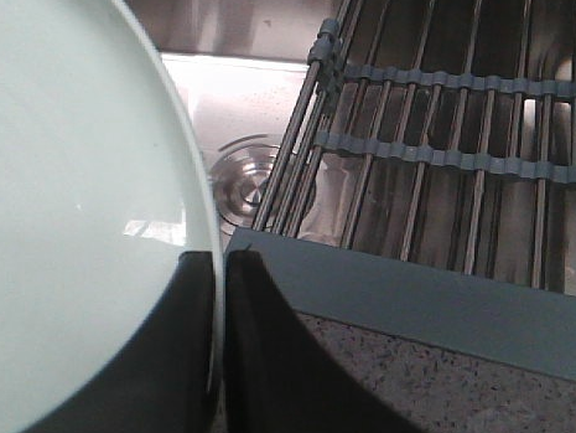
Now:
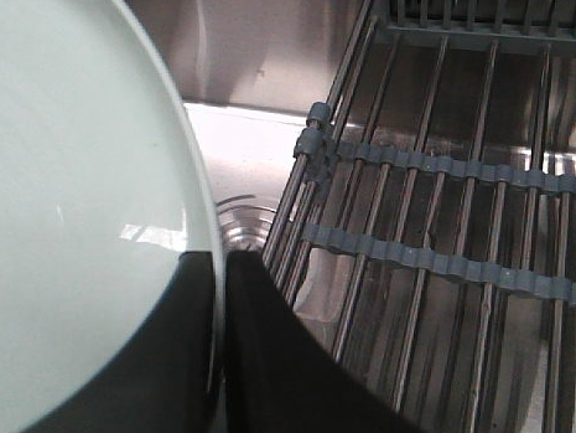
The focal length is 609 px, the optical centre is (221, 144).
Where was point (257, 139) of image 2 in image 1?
[262, 86]
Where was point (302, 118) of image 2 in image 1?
[304, 66]
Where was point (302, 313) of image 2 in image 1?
[311, 234]
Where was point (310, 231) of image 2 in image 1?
[321, 137]
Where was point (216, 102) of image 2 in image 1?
[222, 55]
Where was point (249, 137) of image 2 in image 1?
[255, 84]
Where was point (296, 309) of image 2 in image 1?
[304, 229]
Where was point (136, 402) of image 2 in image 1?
on the gripper
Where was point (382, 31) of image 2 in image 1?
out of view
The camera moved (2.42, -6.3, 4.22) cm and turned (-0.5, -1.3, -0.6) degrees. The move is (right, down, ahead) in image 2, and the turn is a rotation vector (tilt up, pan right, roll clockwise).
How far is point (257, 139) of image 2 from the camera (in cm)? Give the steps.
Match in image 1: (262, 86)
Lens distortion: small
Without the rotation = (262, 86) rotated by (0.5, 1.3, 0.6) degrees = (277, 81)
Shift in y = 81 − 139 = -58 px
Pixels from centre = 81 − 144 = -63 px
Depth = (focal length × move down − pixels from centre × move ahead) ÷ shift = (609 × (-6.3) − (-63) × 4.22) ÷ (-58) = (-3836.7 − (-265.86)) ÷ (-58) = -3570.84 ÷ (-58) = 61.6 cm
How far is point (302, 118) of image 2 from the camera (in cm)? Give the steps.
Match in image 1: (304, 66)
Lens distortion: small
Without the rotation = (304, 66) rotated by (0.5, 1.3, 0.6) degrees = (319, 61)
Shift in y = 61 − 118 = -57 px
Pixels from centre = 61 − 144 = -83 px
Depth = (focal length × move down − pixels from centre × move ahead) ÷ shift = (609 × (-6.3) − (-83) × 4.22) ÷ (-57) = (-3836.7 − (-350.26)) ÷ (-57) = -3486.44 ÷ (-57) = 61.2 cm
